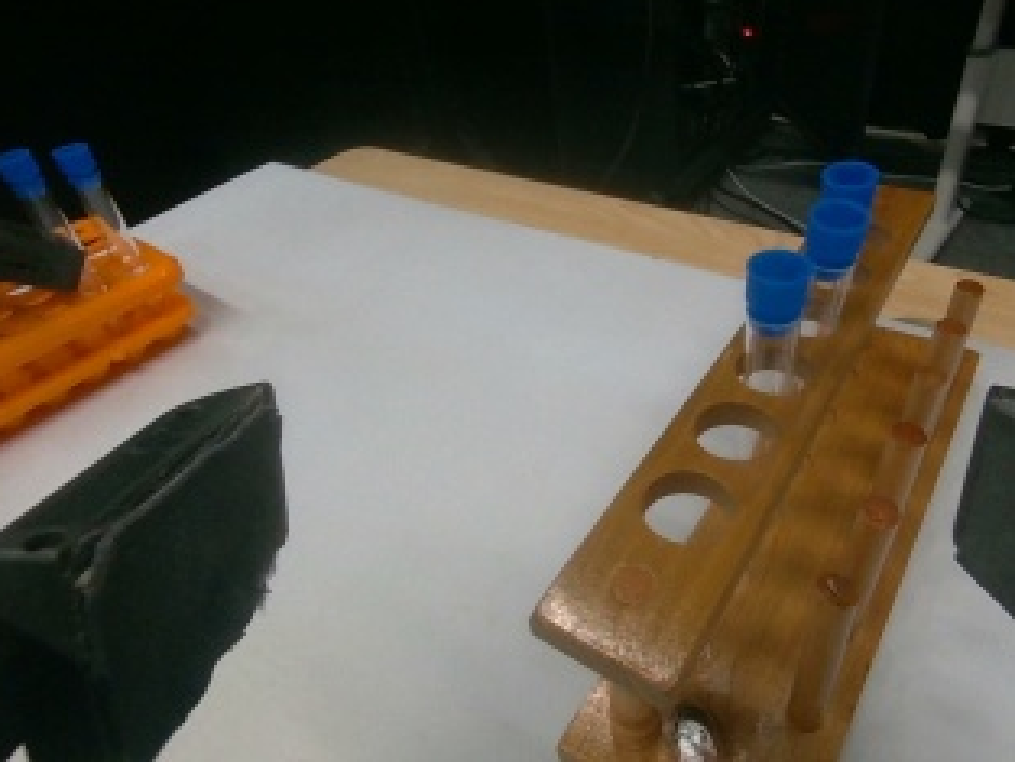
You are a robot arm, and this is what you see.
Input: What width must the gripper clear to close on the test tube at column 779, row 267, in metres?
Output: 0.013 m
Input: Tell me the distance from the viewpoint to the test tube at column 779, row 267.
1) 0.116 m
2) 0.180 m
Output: 2
